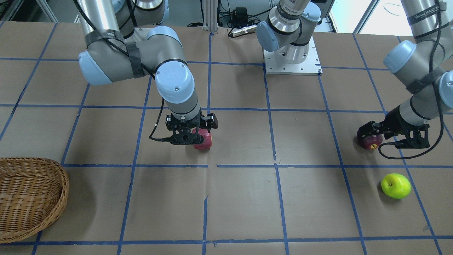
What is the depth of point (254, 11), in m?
2.333
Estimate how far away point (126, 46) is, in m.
0.536
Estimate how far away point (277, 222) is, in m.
0.771
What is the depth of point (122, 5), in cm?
89.9
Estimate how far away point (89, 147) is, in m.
0.866
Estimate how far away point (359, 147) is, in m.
0.909
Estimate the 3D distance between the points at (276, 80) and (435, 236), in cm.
75.5
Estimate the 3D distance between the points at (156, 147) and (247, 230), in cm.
41.9
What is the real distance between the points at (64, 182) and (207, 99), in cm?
55.5
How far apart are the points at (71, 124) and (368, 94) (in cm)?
118.8
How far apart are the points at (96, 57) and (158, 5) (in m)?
0.500
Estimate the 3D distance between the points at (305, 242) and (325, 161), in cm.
28.5
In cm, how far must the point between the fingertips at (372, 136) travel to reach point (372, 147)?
8.2
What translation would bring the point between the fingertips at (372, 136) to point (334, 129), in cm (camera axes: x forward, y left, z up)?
13.0, 7.0, 2.6
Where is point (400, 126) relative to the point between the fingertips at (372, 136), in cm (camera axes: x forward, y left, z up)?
-15.0, 1.2, 3.2
